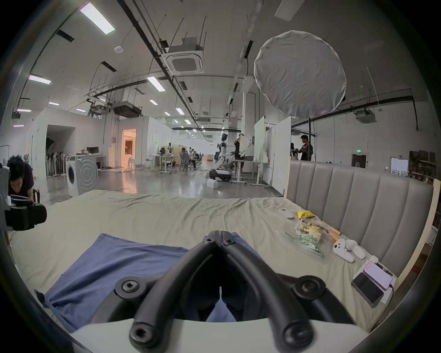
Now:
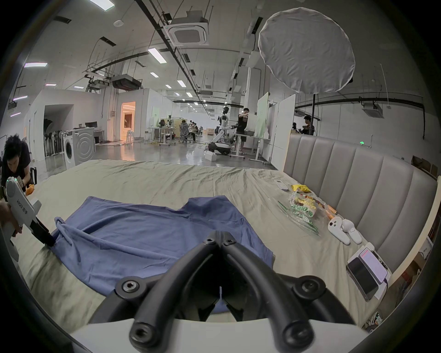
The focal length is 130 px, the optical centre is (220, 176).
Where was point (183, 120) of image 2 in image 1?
[183, 148]
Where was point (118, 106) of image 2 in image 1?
[119, 133]
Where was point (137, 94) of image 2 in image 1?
[137, 121]
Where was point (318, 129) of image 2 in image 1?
[315, 145]
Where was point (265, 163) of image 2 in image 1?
[267, 187]
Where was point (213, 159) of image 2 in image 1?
[215, 187]
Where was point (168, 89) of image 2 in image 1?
[167, 116]
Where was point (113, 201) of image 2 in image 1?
[127, 240]
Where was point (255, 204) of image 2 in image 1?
[264, 237]
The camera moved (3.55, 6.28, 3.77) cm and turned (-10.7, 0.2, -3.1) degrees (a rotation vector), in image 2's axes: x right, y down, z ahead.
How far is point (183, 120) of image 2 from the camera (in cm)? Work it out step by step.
In image 1: (183, 148)
Lens distortion: too large to triangulate
Depth by eye ≈ 599.7 cm
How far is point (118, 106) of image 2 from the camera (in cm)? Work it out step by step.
In image 1: (119, 133)
Lens distortion: too large to triangulate
Depth by eye ≈ 517.0 cm
